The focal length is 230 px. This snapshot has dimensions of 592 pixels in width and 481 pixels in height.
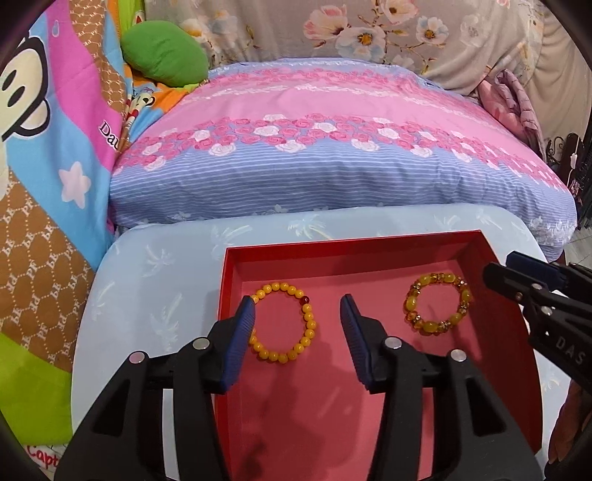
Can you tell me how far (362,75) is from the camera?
2.059 feet

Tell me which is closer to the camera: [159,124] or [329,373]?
[329,373]

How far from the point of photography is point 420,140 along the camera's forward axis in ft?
1.024

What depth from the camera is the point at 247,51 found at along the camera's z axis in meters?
0.680

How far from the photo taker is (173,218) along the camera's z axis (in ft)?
0.930

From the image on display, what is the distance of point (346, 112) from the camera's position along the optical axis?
0.369 meters

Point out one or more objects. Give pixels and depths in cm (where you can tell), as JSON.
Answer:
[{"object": "red tray", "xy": [370, 242], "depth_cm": 17.0}, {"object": "green cushion", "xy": [163, 59]}, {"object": "cartoon-print blanket", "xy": [48, 148]}, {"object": "table", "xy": [167, 266], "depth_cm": 21.0}, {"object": "yellow round-bead bracelet", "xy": [309, 326]}]

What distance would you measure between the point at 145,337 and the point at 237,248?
0.126 metres

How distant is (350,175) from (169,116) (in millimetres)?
409

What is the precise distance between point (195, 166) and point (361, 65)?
82.5 centimetres

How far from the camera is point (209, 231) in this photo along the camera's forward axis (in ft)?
0.787

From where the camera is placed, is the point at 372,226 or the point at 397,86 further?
the point at 397,86

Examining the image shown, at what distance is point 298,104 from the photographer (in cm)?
38.5

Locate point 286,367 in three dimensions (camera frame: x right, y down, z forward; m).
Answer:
(-0.007, 0.095, 0.152)

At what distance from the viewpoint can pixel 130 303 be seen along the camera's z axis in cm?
18.1

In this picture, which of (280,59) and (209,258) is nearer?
(209,258)

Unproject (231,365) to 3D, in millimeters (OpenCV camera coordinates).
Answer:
(-24, 46, 73)

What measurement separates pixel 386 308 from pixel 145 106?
580mm
